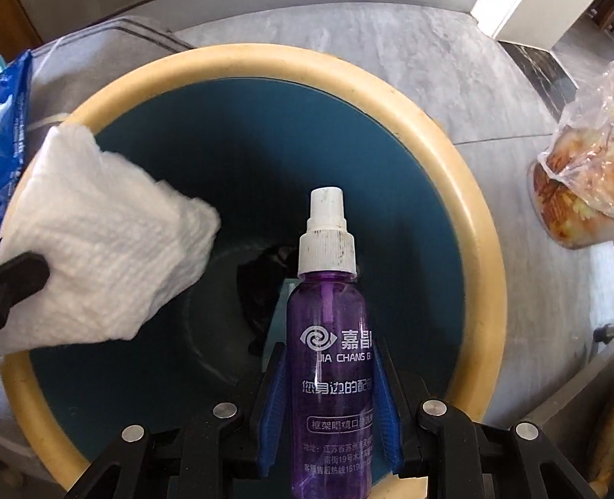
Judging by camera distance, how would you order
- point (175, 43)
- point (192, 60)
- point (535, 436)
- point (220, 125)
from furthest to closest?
point (175, 43) → point (220, 125) → point (192, 60) → point (535, 436)

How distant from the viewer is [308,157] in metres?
0.20

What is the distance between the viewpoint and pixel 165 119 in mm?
163

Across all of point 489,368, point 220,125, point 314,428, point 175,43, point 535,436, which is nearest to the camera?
point 535,436

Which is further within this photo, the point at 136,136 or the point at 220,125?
the point at 220,125

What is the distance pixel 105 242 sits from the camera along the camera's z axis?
3.87 inches

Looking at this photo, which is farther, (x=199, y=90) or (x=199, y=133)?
(x=199, y=133)

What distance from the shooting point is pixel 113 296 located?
100mm

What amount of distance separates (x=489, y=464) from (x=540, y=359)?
474mm

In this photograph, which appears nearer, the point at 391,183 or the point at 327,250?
the point at 327,250

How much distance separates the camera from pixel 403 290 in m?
0.19

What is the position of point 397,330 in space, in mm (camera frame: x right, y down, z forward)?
(57, 51, 187)

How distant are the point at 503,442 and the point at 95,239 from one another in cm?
14.5

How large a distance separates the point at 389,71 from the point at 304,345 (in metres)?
0.56

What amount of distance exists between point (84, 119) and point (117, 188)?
0.06 meters

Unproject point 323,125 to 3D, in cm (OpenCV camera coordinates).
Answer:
(0.9, -7.4, 17.5)

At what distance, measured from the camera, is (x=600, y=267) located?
1.411 feet

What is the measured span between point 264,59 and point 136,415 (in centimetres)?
23.2

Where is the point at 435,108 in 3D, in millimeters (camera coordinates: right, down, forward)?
(222, -255, 483)

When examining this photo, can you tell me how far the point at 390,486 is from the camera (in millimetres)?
101

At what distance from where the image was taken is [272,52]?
0.15 metres

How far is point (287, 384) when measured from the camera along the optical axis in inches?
4.24

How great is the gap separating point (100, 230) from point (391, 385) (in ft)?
0.37
